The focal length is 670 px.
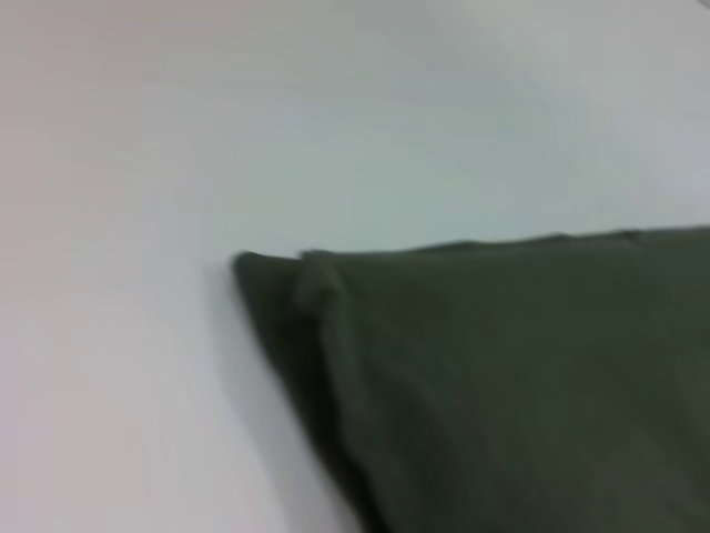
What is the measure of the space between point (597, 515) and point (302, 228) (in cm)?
18.6

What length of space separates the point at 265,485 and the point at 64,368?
8.4cm

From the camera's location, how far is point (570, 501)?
262mm

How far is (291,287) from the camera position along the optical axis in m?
0.308

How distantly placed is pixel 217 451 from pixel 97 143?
7.36 inches

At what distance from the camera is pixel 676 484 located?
28.5cm

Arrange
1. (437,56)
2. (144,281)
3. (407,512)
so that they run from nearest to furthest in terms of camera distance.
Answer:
(407,512) < (144,281) < (437,56)

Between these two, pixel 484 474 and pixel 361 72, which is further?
pixel 361 72

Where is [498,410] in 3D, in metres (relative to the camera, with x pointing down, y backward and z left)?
(0.058, -0.283, -0.063)

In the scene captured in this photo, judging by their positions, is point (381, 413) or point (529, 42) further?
point (529, 42)

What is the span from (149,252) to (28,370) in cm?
7.8

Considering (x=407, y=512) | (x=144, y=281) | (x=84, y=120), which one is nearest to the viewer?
(x=407, y=512)

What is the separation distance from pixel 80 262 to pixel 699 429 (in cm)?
28.7

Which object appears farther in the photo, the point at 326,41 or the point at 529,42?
the point at 529,42

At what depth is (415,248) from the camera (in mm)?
357

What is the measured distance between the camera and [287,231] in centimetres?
33.9

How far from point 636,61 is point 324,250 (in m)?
0.530

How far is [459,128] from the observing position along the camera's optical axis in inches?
18.89

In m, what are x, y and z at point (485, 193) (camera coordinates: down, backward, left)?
(-0.048, -0.422, -0.086)

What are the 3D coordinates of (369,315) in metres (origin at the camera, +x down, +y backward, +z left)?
(0.020, -0.302, -0.010)

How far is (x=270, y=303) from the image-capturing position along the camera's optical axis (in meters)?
0.297

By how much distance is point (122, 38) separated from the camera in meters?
0.436

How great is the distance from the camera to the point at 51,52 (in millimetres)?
399
